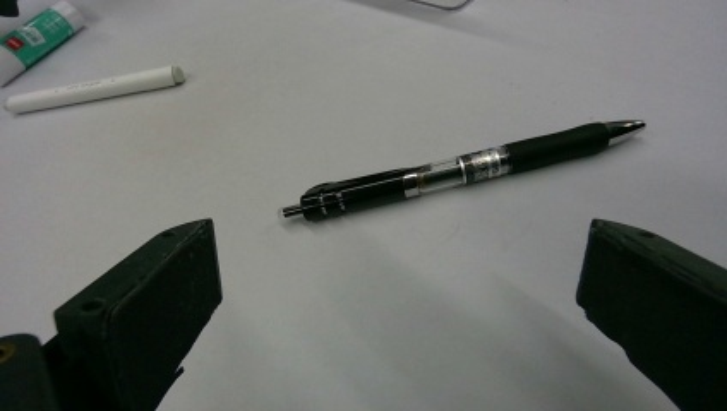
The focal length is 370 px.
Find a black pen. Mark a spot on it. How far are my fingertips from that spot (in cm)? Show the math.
Where the fingertips would meet: at (392, 227), depth ≈ 11.2 cm
Black pen: at (463, 168), depth ≈ 14.9 cm
Forward = object depth - fingertip depth = 14.9 - 11.2 = 3.7 cm
Right of the fingertips ≈ 3.1 cm
Down from the fingertips ≈ -2.1 cm
Total distance = √(forward² + right² + down²) = √(3.7² + 3.1² + (-2.1)²) = 5.3 cm
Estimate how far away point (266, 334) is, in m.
0.134
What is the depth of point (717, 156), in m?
0.137
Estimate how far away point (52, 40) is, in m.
0.334
